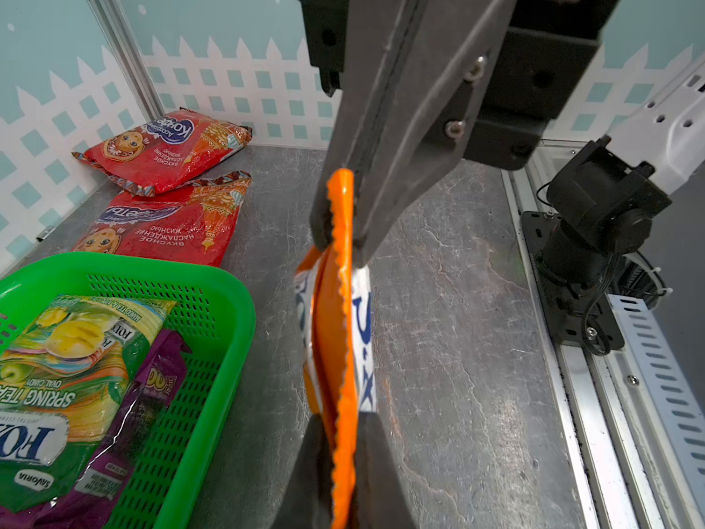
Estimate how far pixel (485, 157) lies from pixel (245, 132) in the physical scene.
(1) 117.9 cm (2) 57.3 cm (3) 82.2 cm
2
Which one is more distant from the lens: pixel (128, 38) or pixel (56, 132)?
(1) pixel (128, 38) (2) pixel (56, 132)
1
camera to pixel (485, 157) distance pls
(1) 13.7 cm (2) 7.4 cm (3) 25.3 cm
1
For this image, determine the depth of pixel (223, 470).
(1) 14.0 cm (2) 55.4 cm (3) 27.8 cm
3
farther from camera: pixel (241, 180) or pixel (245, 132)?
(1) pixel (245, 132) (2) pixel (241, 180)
1
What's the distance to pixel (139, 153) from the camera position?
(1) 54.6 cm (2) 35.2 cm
1
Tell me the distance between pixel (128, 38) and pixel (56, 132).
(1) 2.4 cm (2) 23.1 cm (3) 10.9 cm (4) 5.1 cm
2
